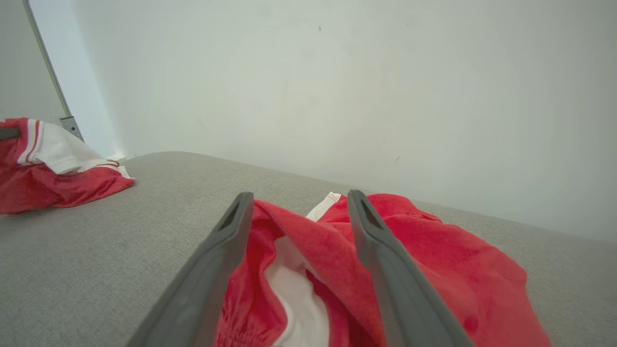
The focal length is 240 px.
plain white wall pixel - <337, 96>
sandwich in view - No
depth to the spot at <563, 48> - 320 mm
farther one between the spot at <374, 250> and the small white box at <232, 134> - Can't see any small white box
